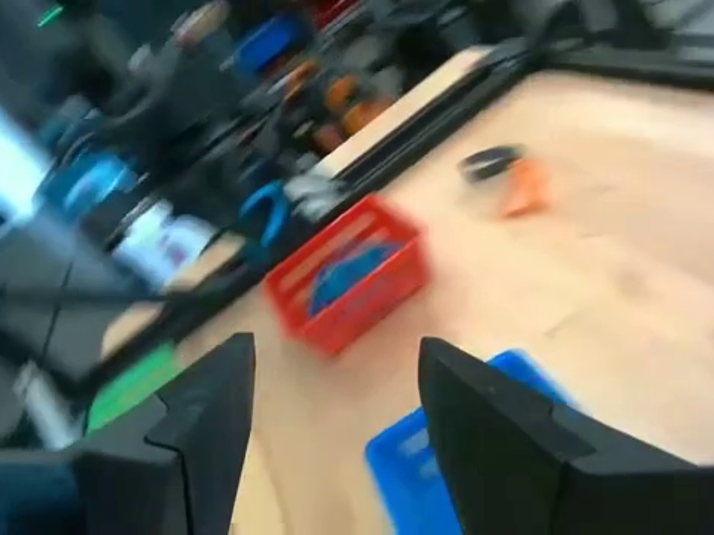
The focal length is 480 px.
Break down the path from the hand to the blue basket located at x=400, y=455 into its three gripper-frame parts.
56mm right, 160mm down and 149mm forward from the fingertips.
Which side would I find the red basket located at x=371, y=223 on relative to my fingers, left or right?
Right, no doubt.
How far must the end effector move forward until its tips are level with the red basket located at x=371, y=223?
The red basket located at x=371, y=223 is 404mm ahead.
